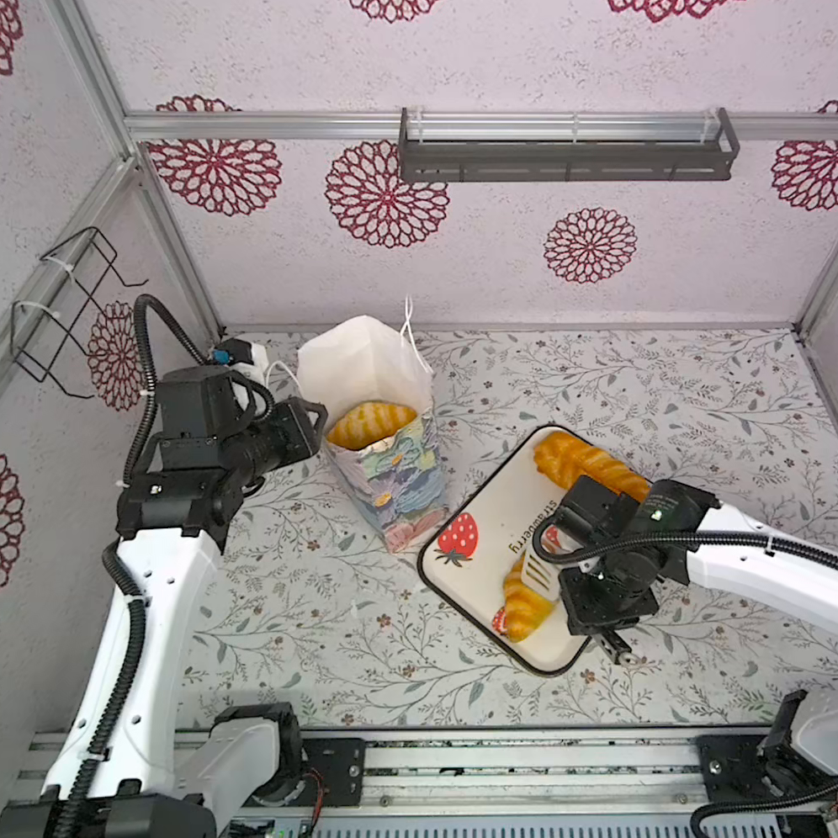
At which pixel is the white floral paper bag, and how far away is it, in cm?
(378, 405), 94.5 cm
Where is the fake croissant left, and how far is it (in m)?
(364, 421), 0.934 m
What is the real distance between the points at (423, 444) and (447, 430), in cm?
27.1
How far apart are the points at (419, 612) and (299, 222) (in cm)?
68.7
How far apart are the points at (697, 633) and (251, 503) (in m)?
0.700
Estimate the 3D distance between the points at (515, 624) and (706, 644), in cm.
26.5
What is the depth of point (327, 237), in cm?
112.2
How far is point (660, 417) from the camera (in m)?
1.112
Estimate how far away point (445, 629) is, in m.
0.873
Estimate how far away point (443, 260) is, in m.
1.164
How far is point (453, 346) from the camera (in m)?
1.219
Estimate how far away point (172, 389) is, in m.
0.539
